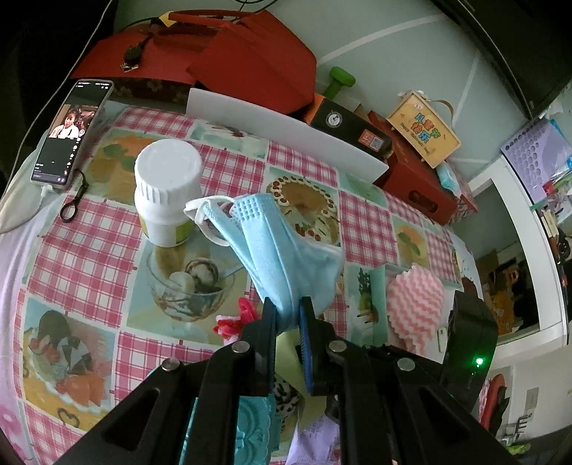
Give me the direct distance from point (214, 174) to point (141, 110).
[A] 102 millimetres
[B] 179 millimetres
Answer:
B
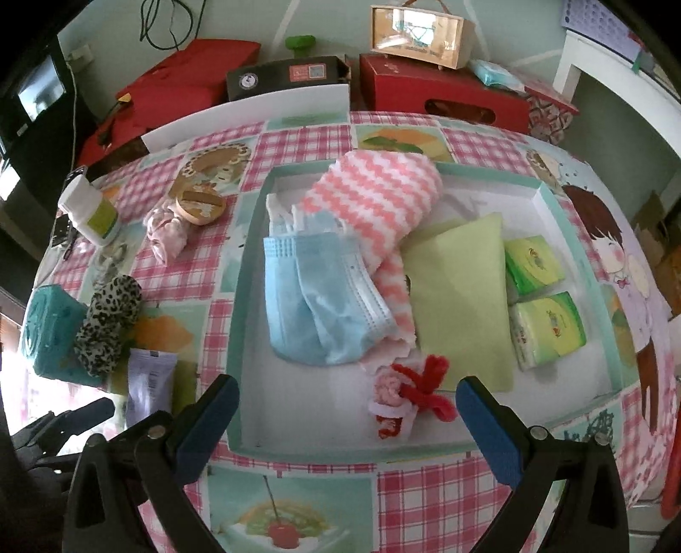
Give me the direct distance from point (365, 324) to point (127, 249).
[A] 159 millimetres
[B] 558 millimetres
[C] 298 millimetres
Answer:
C
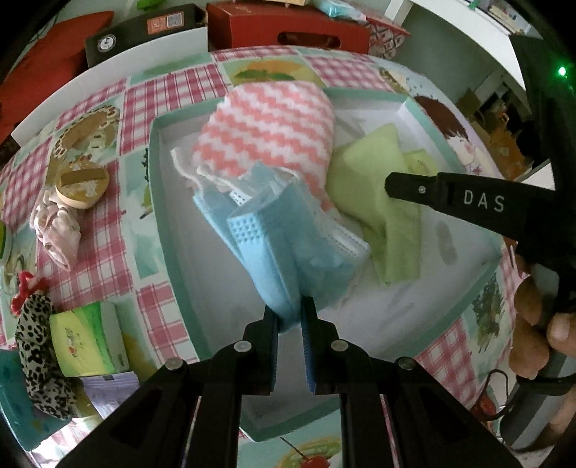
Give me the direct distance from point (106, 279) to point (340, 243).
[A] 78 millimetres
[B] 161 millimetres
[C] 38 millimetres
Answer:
B
